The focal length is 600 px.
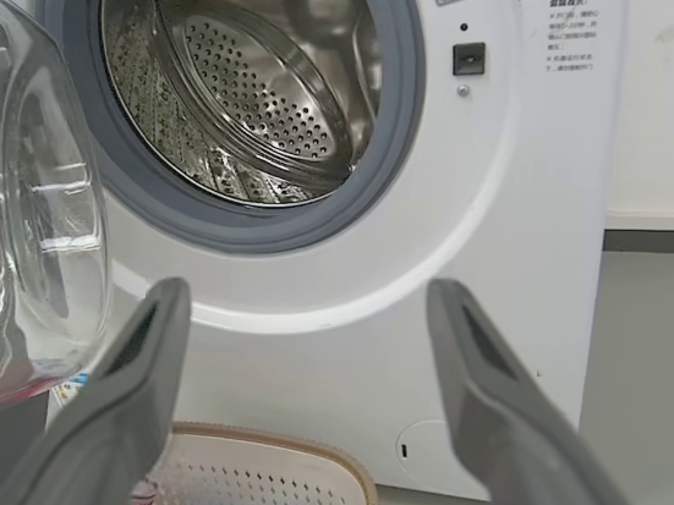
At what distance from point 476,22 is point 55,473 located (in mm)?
421

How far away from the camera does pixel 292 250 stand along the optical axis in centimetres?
56.0

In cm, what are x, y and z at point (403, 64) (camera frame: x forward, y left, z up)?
(45.2, -4.7, 13.9)

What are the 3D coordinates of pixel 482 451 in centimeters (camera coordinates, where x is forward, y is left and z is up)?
(8.5, -2.0, -2.8)

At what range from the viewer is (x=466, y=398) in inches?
3.40

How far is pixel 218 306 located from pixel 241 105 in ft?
1.334

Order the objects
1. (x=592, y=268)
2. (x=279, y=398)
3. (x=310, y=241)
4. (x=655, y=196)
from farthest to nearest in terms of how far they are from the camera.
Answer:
(x=655, y=196) > (x=279, y=398) > (x=310, y=241) > (x=592, y=268)

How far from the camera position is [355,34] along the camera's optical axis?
782mm

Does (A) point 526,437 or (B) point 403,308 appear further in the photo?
(B) point 403,308

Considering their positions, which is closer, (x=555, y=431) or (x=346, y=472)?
(x=555, y=431)

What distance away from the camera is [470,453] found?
0.290ft

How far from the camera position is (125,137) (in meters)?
0.602

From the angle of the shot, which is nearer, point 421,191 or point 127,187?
point 421,191

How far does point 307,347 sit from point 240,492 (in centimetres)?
17.8

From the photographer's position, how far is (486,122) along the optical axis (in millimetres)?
457

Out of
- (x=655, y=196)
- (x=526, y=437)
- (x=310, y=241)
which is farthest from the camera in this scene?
(x=655, y=196)

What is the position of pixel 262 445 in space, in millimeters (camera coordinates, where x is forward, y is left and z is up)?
(590, 75, -191)

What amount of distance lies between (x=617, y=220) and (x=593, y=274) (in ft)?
2.125

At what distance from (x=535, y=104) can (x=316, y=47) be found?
0.487m

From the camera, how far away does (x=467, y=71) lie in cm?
44.3

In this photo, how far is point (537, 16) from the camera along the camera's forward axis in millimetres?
397

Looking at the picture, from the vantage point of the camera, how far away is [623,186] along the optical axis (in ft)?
3.375

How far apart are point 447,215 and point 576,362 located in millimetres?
168
